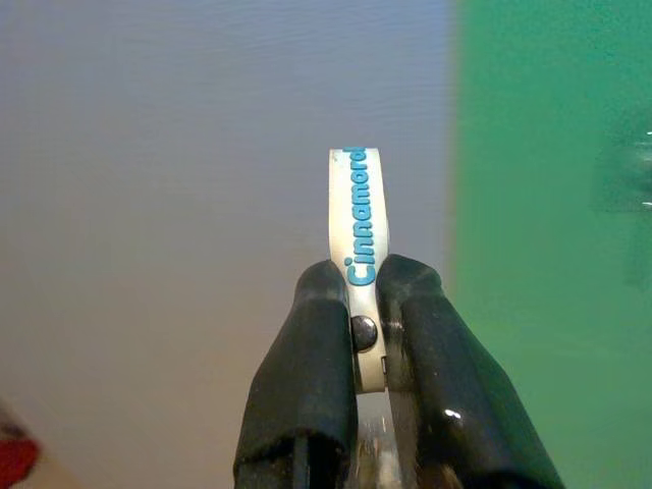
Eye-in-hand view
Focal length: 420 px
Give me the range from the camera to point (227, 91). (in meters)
The camera depth at point (227, 91) is 0.244m.
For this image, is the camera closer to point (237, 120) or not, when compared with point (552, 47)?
Nope.
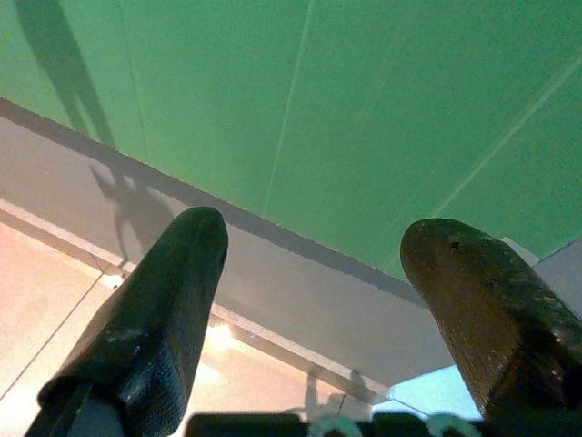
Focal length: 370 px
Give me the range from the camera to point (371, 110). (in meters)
The camera depth at point (371, 110) is 0.196m.
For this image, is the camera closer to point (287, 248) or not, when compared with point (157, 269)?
Nope.
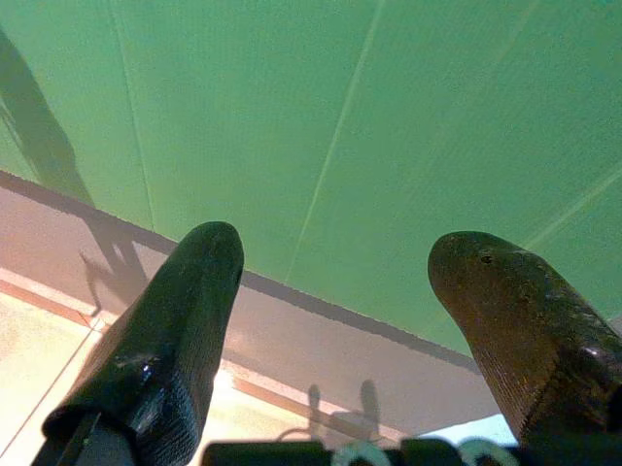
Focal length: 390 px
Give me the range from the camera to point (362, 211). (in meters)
The camera depth at point (362, 211) is 0.208m.
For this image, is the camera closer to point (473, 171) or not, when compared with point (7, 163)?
Yep.
